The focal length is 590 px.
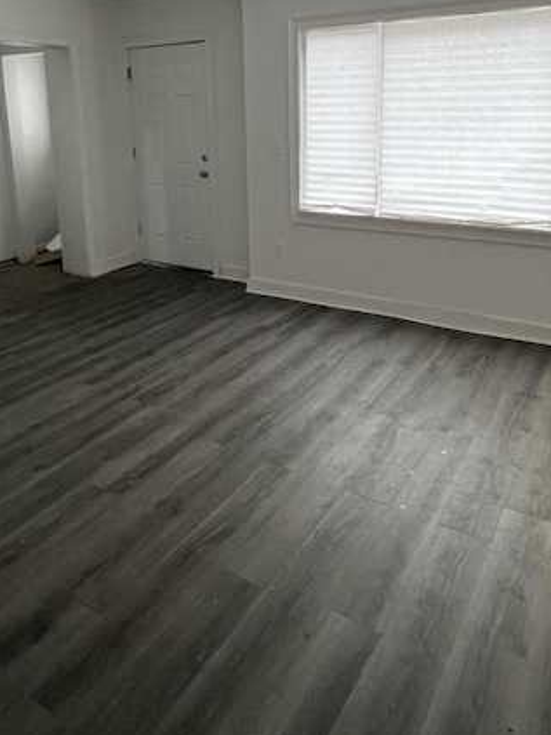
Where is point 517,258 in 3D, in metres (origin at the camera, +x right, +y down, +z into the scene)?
(1.47, -0.70, 3.51)

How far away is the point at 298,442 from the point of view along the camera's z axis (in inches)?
108

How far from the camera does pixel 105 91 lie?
4772 millimetres

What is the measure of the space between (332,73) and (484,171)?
4.03 ft

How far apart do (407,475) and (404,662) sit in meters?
0.81

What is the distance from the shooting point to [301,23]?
360 cm

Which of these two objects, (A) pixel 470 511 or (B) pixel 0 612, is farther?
(A) pixel 470 511

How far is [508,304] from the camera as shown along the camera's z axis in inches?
144

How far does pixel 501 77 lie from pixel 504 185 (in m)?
0.64

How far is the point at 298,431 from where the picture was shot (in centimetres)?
281

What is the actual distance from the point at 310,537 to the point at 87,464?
0.99 meters

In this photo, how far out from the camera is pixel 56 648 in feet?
6.16

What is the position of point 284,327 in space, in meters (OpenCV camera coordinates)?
(0.06, -0.32, 3.98)

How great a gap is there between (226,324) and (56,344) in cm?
110

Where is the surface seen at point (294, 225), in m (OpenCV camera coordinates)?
(0.14, -1.10, 4.29)

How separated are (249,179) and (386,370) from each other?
1928 millimetres

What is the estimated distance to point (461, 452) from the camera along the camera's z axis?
2.65m

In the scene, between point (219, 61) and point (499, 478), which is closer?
point (499, 478)

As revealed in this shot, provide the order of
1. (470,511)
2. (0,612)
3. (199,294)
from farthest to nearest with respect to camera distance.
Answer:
(199,294), (470,511), (0,612)

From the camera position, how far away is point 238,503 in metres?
2.39

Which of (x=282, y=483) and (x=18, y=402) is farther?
(x=18, y=402)

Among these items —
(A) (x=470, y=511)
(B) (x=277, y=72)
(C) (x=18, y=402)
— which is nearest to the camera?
(A) (x=470, y=511)

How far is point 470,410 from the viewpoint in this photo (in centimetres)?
296
